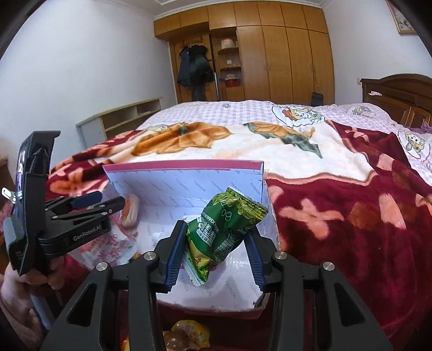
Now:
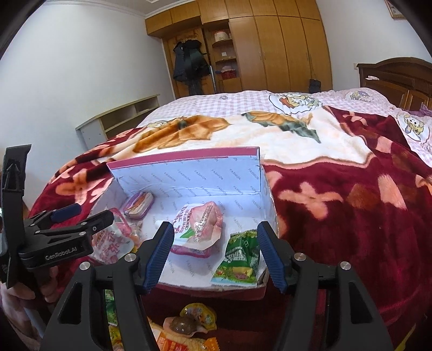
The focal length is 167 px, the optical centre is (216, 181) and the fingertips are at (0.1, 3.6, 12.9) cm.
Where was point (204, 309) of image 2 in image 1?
[197, 326]
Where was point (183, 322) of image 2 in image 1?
[175, 338]
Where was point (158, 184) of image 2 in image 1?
[155, 192]
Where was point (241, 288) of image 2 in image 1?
[238, 310]
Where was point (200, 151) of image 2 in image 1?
[201, 161]
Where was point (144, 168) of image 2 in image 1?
[140, 174]
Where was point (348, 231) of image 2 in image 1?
[348, 251]
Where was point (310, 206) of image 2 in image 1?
[311, 224]
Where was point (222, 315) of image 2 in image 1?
[216, 334]
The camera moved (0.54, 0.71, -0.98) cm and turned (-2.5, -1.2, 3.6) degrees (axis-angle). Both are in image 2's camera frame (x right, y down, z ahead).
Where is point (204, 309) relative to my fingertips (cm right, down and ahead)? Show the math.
Match in image 1: (197, 326)
Lens distortion: too large to triangulate
Estimated depth ≈ 12.9 cm
Right of the camera ≈ -1.2 cm
Down from the camera ≈ 12.7 cm
Offset = (right, down, depth) - fingertips = (-1.2, 12.7, 12.9) - (0.1, 3.6, 12.9) = (-1.3, 9.1, 0.0) cm
Between the fingers? no
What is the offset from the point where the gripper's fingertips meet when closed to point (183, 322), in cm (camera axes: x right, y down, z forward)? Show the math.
Match in image 1: (175, 338)
Lens distortion: too large to triangulate
Estimated depth ≈ 12.5 cm
Right of the camera ≈ -3.5 cm
Down from the camera ≈ 14.8 cm
Offset = (right, down, depth) - fingertips = (-3.5, 14.8, 12.5) - (0.1, 3.6, 12.9) = (-3.6, 11.2, -0.4) cm
Between the fingers? no
